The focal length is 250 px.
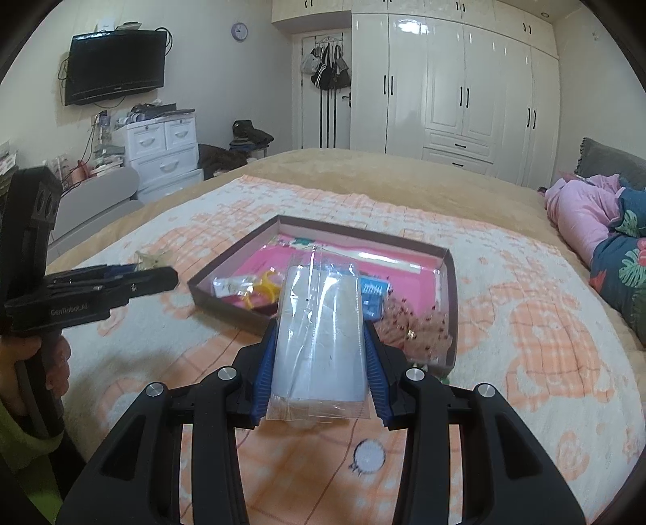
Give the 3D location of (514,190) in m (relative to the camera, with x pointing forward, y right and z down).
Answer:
(1.082, 1.146, -0.448)

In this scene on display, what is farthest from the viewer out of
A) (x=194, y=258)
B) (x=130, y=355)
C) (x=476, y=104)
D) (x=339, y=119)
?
(x=339, y=119)

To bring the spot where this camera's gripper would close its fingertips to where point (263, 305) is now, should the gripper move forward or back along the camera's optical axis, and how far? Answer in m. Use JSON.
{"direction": "forward", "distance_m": 0.143}

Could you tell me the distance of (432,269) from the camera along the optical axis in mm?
361

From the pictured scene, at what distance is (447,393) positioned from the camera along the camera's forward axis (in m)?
0.06

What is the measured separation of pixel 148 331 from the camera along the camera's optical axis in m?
0.24

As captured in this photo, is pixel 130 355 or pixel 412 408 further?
pixel 130 355

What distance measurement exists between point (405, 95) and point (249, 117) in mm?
1676

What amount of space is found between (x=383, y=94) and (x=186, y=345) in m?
2.73

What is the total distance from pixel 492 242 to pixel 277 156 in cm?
115.8

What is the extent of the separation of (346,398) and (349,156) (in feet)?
4.60

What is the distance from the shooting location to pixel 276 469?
13.5 cm

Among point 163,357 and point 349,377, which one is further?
point 163,357

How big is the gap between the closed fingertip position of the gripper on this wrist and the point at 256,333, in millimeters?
148

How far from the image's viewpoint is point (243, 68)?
188.7 cm

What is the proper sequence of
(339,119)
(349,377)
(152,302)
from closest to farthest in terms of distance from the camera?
1. (349,377)
2. (152,302)
3. (339,119)

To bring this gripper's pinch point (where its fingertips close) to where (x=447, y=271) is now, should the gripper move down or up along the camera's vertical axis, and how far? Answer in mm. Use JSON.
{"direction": "up", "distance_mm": 29}

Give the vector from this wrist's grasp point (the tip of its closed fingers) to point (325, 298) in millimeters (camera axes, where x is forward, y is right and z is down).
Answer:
(-12, 1, -21)

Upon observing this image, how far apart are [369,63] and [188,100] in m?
1.81

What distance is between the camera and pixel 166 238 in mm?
430

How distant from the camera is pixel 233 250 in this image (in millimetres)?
348

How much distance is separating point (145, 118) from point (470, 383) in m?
1.83

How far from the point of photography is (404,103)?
204.4 cm

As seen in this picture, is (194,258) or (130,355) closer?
(130,355)

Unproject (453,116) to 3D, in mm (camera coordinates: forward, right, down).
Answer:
(1911, 1340, -1504)

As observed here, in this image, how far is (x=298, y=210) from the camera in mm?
547

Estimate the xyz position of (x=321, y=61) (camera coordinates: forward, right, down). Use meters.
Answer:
(2.413, 0.017, -2.660)
